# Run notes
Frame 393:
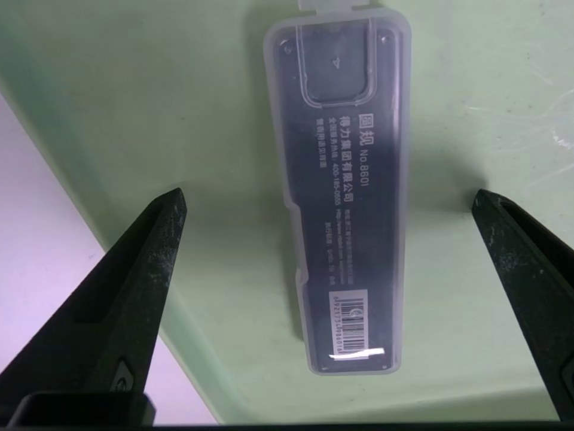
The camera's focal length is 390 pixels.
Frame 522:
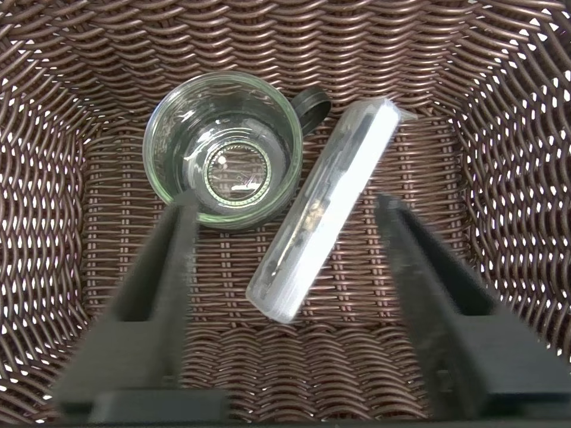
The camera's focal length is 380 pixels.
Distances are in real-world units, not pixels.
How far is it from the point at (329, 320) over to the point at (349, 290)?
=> 0.020m.
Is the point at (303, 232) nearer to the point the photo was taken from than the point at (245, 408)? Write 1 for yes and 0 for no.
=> 0
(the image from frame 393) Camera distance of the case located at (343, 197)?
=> 0.112m.
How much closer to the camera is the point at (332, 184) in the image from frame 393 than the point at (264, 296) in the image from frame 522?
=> 0.095m.
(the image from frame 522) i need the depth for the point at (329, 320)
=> 0.223m.
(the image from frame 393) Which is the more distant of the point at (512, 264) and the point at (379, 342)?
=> The point at (379, 342).
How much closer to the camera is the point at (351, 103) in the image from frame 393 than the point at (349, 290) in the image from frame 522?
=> 0.125m.
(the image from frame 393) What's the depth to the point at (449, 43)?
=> 0.103m.
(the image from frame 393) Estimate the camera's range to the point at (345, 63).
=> 0.095m.
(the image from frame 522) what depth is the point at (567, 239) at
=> 0.172m.
